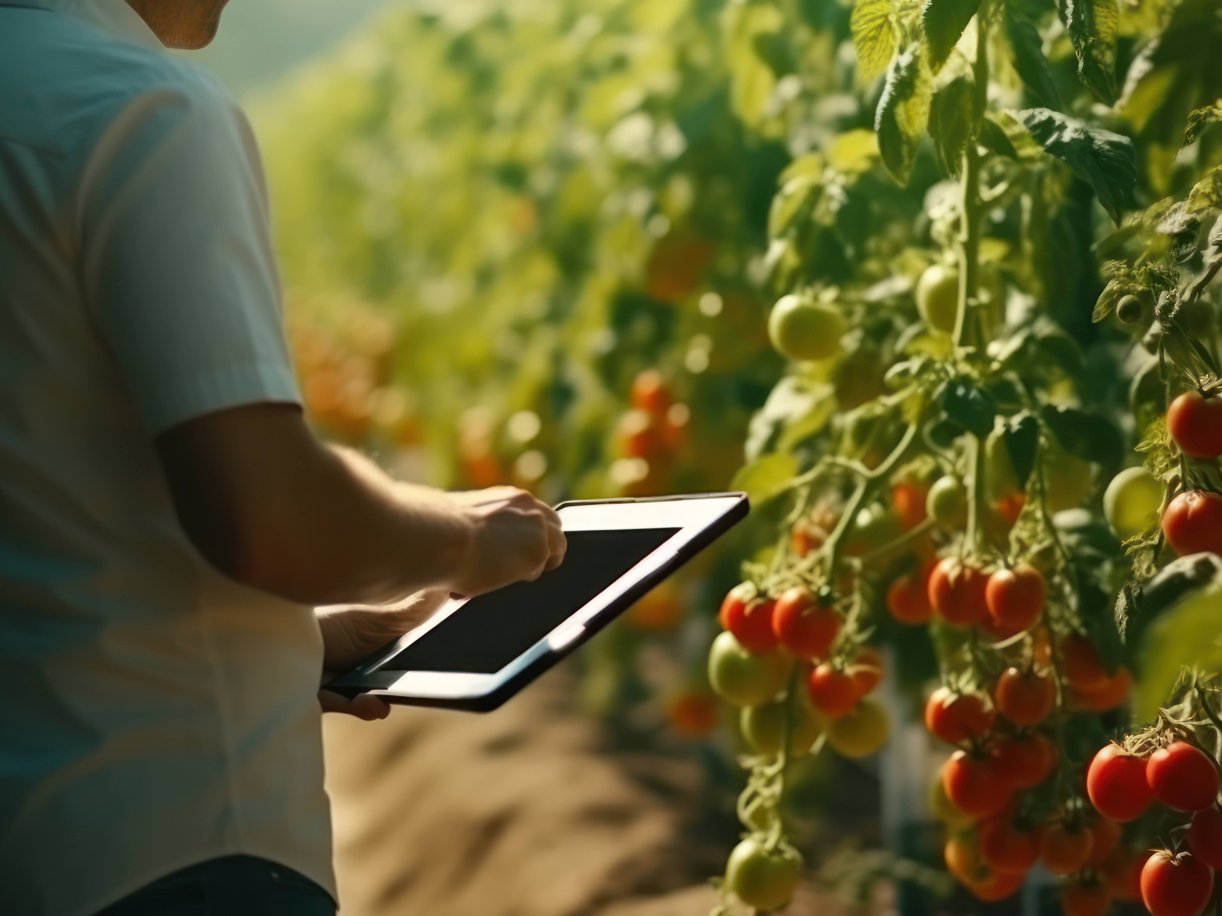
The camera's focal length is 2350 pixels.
[INFO] the cluster of tomatoes at x=1023, y=767 depth from viewpoint (cm): 167
[INFO] size winner the tablet or the black screen at x=526, y=607: tablet
[INFO] distance camera to the black screen at x=526, y=607 (cm): 145
